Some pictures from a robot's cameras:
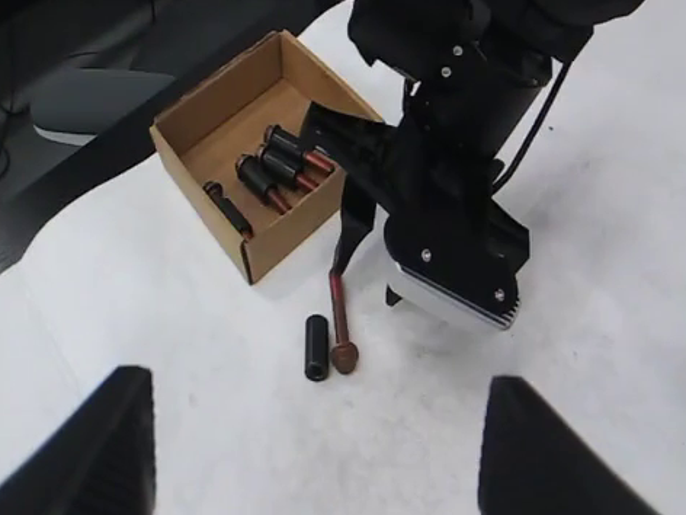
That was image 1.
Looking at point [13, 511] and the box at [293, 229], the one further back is the box at [293, 229].
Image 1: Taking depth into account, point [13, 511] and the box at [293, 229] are 0.423 m apart.
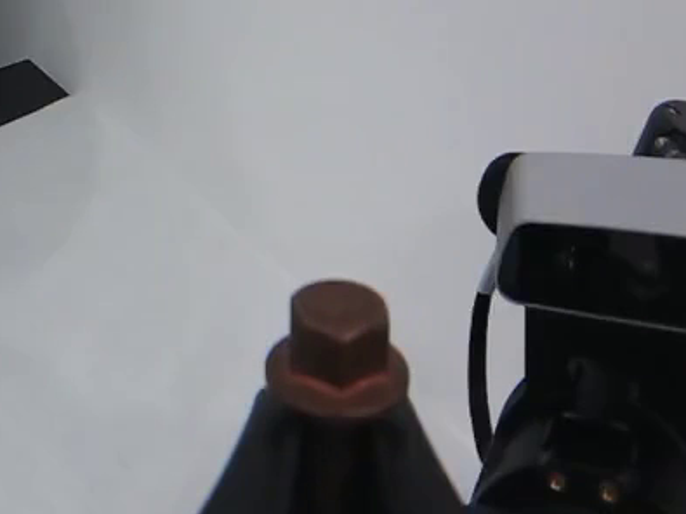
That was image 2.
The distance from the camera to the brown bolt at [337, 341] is 0.097 m.
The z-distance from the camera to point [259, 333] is 0.634 m.
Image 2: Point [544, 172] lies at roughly 0.189 m from the camera.
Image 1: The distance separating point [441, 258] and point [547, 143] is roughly 0.267 m.
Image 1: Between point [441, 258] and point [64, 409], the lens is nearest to point [441, 258].
